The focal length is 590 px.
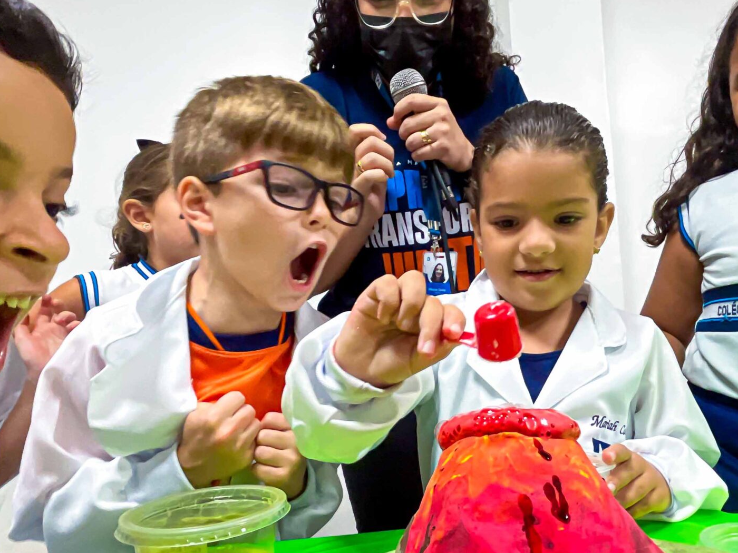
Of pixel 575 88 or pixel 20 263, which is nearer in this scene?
pixel 20 263

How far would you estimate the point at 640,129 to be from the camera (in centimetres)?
165

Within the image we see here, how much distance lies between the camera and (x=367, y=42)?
948 millimetres

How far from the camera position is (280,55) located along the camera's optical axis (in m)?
1.44

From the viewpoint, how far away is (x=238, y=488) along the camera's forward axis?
685 mm

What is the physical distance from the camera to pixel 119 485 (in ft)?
2.35

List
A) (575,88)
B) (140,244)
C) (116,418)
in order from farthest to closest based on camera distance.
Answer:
(575,88) > (140,244) > (116,418)

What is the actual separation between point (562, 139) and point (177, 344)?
0.58m

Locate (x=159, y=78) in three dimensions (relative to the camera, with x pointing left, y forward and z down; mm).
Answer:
(416, 1302, -397)

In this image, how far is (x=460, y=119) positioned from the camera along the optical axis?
1025mm

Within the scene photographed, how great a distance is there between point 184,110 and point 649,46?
139 centimetres

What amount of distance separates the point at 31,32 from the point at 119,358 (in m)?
0.41

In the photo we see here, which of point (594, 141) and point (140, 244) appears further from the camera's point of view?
point (140, 244)

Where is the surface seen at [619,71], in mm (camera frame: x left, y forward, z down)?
(-724, 1670, -579)

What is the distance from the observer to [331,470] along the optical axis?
2.73ft

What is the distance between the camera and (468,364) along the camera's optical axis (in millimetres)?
832

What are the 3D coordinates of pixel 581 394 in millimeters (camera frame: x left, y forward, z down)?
(-295, 769, 164)

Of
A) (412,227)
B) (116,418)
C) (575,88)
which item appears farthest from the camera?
(575,88)

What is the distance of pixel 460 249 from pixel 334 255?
0.22 metres

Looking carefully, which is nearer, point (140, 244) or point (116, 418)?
point (116, 418)

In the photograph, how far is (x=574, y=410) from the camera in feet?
2.49

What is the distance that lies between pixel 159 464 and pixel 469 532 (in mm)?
487

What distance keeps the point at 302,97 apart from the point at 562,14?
1079mm
